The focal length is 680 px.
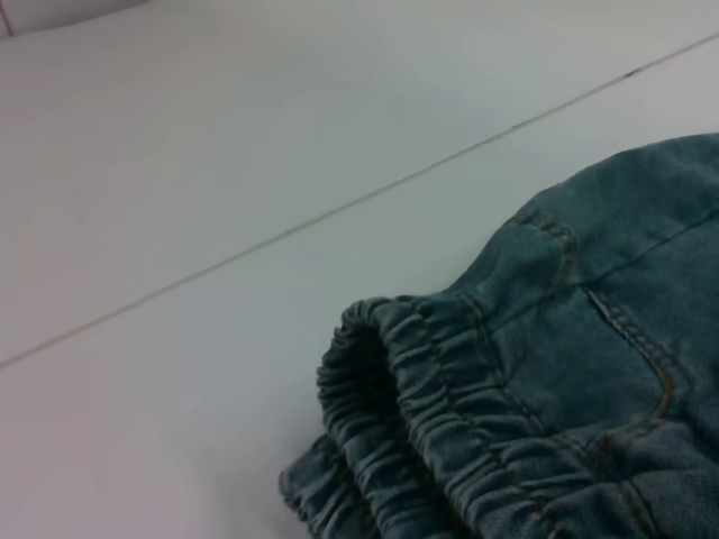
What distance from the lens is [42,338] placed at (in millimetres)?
345

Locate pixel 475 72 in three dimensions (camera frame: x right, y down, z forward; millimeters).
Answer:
(98, -160, 547)

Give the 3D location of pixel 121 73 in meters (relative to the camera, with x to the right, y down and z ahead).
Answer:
(-0.219, -0.190, 0.657)

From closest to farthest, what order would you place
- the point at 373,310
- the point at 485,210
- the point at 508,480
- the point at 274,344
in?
the point at 508,480
the point at 373,310
the point at 274,344
the point at 485,210

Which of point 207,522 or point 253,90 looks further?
point 253,90

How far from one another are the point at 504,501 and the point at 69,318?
24.3cm

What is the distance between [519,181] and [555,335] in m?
0.145

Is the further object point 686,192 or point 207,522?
point 686,192

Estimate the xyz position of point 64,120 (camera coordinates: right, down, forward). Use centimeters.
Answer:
(-24.1, -12.8, 57.9)

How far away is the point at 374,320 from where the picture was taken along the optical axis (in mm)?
261

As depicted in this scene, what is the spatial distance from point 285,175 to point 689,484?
306mm

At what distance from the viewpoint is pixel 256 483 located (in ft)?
0.852

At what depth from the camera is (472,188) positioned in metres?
0.407

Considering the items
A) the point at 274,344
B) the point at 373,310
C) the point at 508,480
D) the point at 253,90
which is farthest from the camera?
the point at 253,90

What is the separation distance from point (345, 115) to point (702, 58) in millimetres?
269

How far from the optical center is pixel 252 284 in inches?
14.10

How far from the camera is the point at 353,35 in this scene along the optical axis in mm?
657

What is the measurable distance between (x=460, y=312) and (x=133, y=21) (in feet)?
2.238

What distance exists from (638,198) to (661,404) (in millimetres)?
128

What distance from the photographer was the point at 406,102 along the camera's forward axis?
1.698 ft

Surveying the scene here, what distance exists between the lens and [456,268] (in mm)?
347

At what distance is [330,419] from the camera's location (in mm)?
258

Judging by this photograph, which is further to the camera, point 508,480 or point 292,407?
point 292,407
